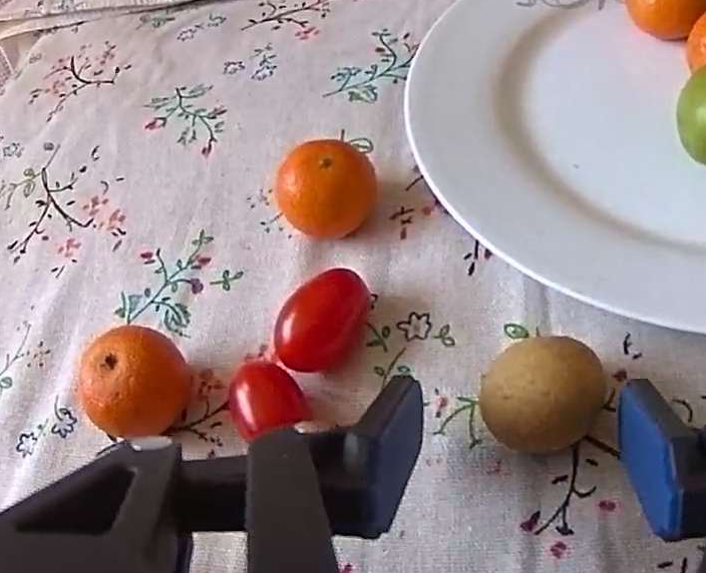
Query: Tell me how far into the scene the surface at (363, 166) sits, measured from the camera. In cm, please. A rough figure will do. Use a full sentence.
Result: Along the camera's viewing axis, the surface at (363, 166) is 22 centimetres out.
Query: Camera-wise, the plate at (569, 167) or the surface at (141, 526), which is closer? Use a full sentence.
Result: Of the plate at (569, 167) and the surface at (141, 526), the lower depth value goes to the surface at (141, 526).
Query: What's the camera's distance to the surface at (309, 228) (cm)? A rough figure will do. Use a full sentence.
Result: Relative to the camera, the surface at (309, 228) sits at a depth of 22 centimetres.
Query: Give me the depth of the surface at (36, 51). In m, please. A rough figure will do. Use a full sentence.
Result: Along the camera's viewing axis, the surface at (36, 51) is 0.37 metres out.
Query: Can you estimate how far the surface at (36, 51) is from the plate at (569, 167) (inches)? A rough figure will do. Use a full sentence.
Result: A string stretched from the plate at (569, 167) to the surface at (36, 51) would measure 12 inches.
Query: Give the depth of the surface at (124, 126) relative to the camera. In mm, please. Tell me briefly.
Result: The surface at (124, 126) sits 297 millimetres from the camera.
